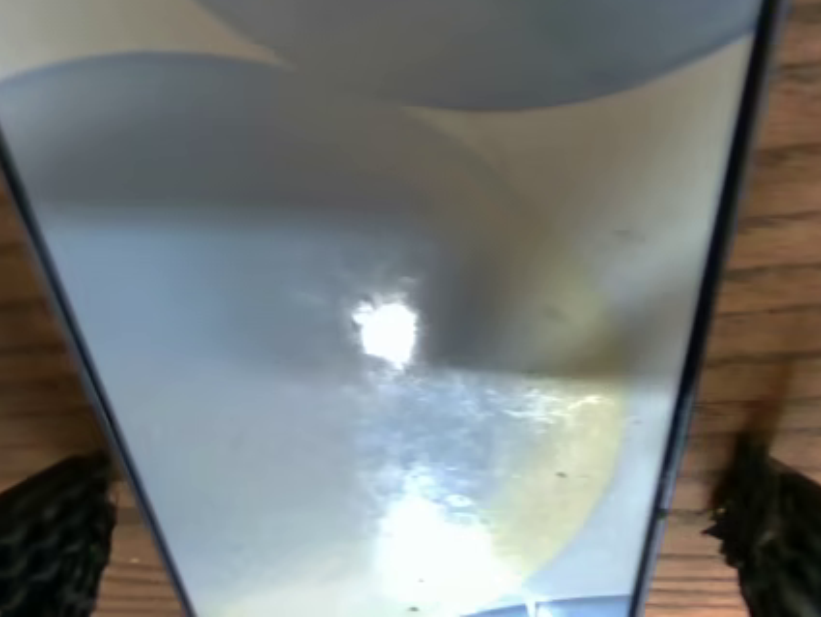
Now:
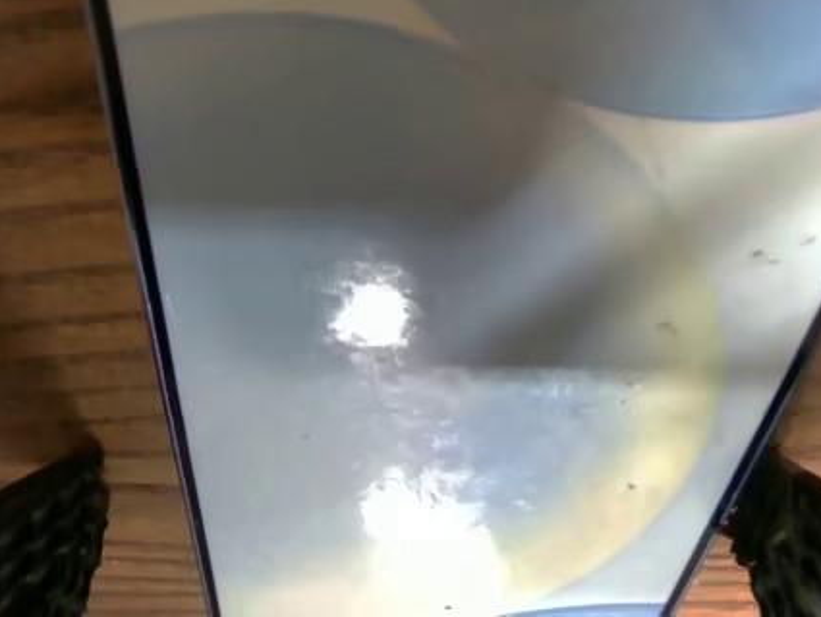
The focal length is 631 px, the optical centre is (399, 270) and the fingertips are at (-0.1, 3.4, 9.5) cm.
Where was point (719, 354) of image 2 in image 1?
[613, 337]
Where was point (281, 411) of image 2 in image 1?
[209, 414]
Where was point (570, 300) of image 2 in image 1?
[456, 292]
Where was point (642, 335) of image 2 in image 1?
[531, 322]
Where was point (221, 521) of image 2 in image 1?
[178, 530]
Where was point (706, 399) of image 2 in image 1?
[611, 382]
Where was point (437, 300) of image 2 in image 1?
[337, 299]
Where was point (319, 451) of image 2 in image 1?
[255, 455]
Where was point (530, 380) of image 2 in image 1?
[433, 373]
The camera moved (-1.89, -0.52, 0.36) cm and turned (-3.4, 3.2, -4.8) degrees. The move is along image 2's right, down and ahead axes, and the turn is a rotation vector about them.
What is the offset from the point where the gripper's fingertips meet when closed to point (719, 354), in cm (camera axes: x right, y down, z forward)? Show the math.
In image 1: (613, 337)
Lens distortion: small
Without the rotation = (613, 337) rotated by (3.4, -3.2, 4.8) degrees = (569, 314)
Shift in x = 569 - 719 = -150 px
Pixels from centre = 569 - 399 = 170 px
Depth = (focal length * move right - pixels from centre * move ahead) / shift = (631 * (-1.89) - 170 * 0.36) / (-150) = (-1192.59 - 61.2) / (-150) = -1253.79 / (-150) = 8.4 cm
Right of the camera = (x - centre x) * depth / focal length = (719 - 399) * 8.4 / 631 = 4.3 cm
Down from the camera = (y - centre y) * depth / focal length = (354 - 270) * 8.4 / 631 = 1.1 cm
Offset = (right, down, depth) - fingertips = (4.3, 1.1, 8.4) - (-0.1, 3.4, 9.5) = (4.4, -2.3, -1.1) cm
If I closed now, would that point be between the fingertips? no
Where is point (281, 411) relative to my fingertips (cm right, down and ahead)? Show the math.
In image 1: (209, 414)
Lens distortion: small
Without the rotation = (209, 414) rotated by (3.4, -3.2, 4.8) degrees = (162, 360)
Shift in x = 162 - 281 = -119 px
Pixels from centre = 162 - 399 = -237 px
Depth = (focal length * move right - pixels from centre * move ahead) / shift = (631 * (-1.89) - (-237) * 0.36) / (-119) = (-1192.59 - (-85.32)) / (-119) = -1107.27 / (-119) = 9.3 cm
Right of the camera = (x - centre x) * depth / focal length = (281 - 399) * 9.3 / 631 = -1.7 cm
Down from the camera = (y - centre y) * depth / focal length = (411 - 270) * 9.3 / 631 = 2.1 cm
Offset = (right, down, depth) - fingertips = (-1.7, 2.1, 9.3) - (-0.1, 3.4, 9.5) = (-1.6, -1.3, -0.2) cm
If I closed now, would that point be between the fingertips? maybe
